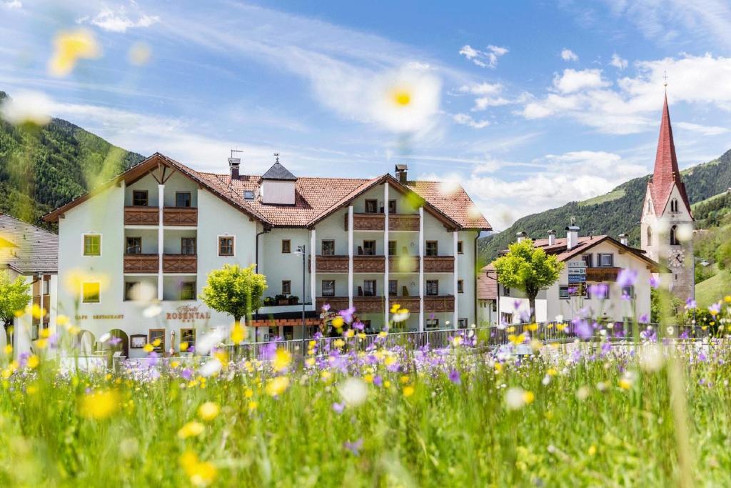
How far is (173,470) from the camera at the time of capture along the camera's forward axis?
245 cm

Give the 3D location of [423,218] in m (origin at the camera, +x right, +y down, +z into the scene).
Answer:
(3.48, -1.50, 35.50)

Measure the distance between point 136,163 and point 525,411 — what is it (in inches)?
1188

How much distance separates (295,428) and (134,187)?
30.9 meters

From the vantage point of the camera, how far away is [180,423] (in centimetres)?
301

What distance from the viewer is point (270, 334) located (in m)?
31.1

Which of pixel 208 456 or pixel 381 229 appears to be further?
pixel 381 229

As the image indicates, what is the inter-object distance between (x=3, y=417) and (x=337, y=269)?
3001 centimetres

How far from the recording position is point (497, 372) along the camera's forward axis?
4289 mm

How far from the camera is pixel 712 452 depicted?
9.58ft

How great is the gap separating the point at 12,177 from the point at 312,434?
1.83 metres

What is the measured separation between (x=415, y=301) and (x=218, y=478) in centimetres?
3222

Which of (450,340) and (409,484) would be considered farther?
(450,340)

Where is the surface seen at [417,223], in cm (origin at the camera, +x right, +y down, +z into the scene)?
(306, -117, 3462)

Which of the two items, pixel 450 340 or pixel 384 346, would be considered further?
pixel 384 346

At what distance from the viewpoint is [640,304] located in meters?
40.2

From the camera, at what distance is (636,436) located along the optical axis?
2604 mm

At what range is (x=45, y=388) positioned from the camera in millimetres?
3098

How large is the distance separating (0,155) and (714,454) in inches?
136

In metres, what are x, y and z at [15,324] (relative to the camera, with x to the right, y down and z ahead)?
(-18.21, 4.16, 30.84)

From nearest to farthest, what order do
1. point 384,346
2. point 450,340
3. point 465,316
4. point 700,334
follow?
point 450,340 < point 384,346 < point 700,334 < point 465,316

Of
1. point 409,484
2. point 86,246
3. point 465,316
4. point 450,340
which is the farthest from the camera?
point 465,316

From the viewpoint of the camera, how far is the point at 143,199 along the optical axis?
31.4 meters
